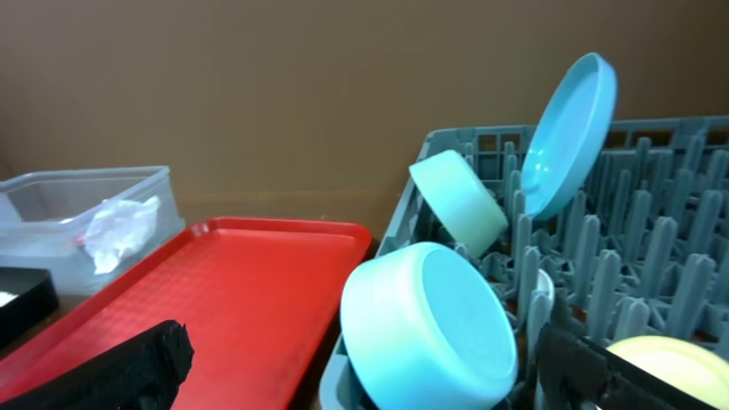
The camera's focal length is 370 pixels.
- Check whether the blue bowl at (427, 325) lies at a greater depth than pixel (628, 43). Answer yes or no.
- No.
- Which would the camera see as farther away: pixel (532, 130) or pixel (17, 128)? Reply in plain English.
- Between pixel (532, 130) and pixel (17, 128), the object deeper in the scene is pixel (17, 128).
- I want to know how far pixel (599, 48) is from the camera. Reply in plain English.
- The estimated depth of pixel (599, 48) from the camera is 48.9 cm.
